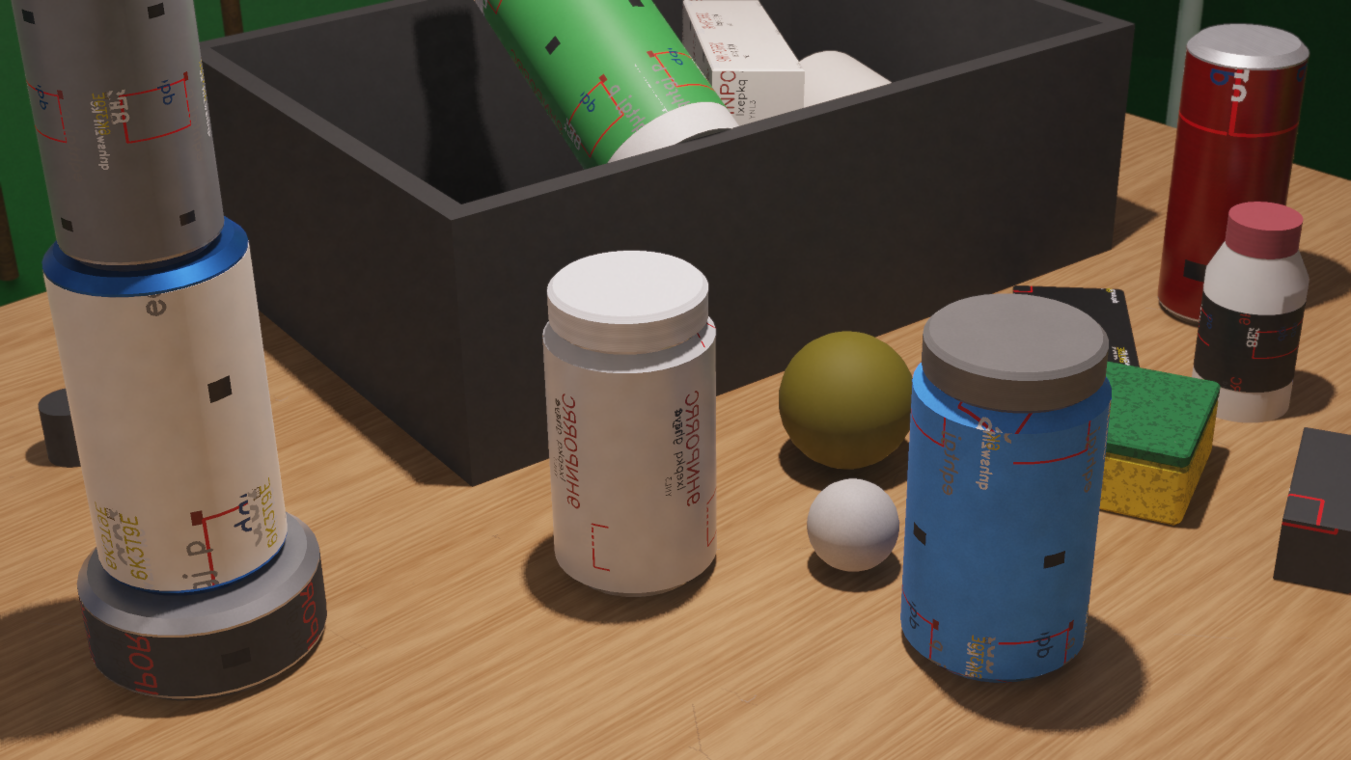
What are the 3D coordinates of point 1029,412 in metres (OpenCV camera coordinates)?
(0.113, 0.010, 0.606)

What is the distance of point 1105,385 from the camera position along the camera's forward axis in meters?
0.628

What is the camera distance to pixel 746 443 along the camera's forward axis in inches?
31.79

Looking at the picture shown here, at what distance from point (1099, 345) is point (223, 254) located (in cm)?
28.6

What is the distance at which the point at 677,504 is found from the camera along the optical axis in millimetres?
689

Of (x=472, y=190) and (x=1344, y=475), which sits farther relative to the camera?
(x=472, y=190)

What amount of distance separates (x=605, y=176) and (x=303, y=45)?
250 mm

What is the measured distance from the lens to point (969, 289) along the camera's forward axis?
3.013 feet

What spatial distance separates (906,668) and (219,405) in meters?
0.254

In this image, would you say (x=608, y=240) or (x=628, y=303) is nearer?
(x=628, y=303)

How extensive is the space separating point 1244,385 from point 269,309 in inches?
17.83

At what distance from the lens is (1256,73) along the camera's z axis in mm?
829

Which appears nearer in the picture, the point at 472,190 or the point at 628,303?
the point at 628,303

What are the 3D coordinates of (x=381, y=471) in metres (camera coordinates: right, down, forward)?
(-0.123, 0.038, 0.792)

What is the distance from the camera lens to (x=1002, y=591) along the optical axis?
2.084ft

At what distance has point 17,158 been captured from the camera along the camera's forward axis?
3165mm

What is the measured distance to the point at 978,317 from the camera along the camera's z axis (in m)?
0.634
